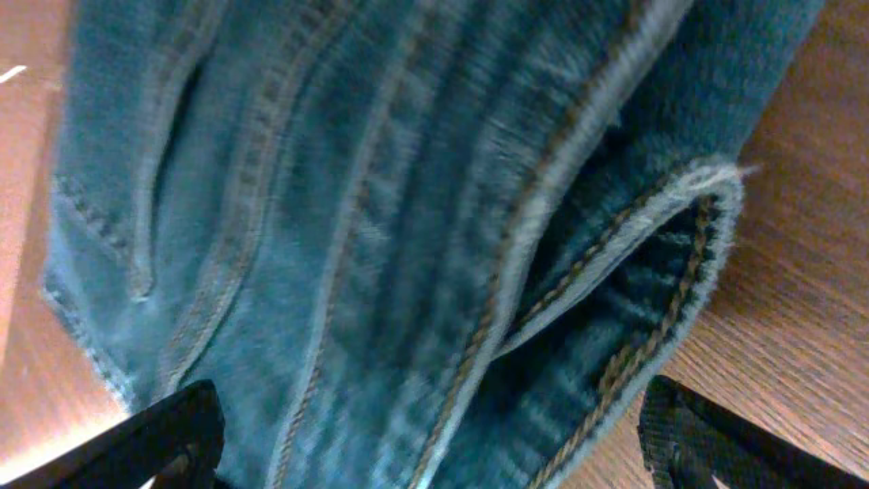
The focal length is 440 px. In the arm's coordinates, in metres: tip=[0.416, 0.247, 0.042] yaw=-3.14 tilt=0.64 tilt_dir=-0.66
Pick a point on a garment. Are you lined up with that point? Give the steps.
Garment: pixel (397, 194)
Going straight down, the gripper lands at: (431, 401)
Offset right in the image ≈ 0.002 m
Offset up in the image ≈ 0.044 m
Image right, in the arm's axes = (cos(yaw), sin(yaw)) = (cos(-3.14), sin(-3.14)) = (-1.000, -0.002)
Image up, in the arm's axes = (-sin(yaw), cos(yaw)) = (0.002, -1.000)
Move = offset right × image right + offset up × image up = 0.002 × (-1.000, -0.002) + 0.044 × (0.002, -1.000) = (-0.002, -0.044) m
Goal = tip + move = (0.416, 0.247) + (-0.002, -0.044) = (0.414, 0.203) m
Distance to move = √((-0.002)² + (-0.044)²) = 0.044 m
Lined up (within 0.02 m)? 0.044 ≥ 0.02, so no
